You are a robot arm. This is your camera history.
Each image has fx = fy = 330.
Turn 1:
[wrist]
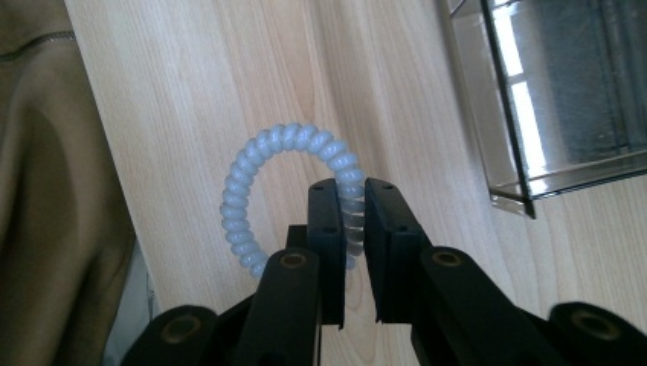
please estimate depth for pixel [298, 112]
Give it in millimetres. 198 millimetres.
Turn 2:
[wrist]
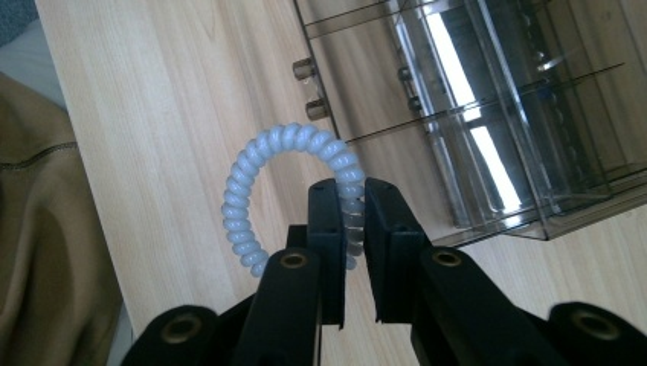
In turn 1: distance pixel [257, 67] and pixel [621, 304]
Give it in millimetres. 274 millimetres.
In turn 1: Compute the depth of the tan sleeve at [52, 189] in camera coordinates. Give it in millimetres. 206 millimetres.
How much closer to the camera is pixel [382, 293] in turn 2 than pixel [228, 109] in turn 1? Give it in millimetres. 118 millimetres.
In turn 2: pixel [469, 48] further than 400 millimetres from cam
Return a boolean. False
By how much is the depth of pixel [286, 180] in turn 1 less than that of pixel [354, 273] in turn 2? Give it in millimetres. 66 millimetres.
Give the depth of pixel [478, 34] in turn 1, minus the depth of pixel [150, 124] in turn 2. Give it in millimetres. -63 millimetres.
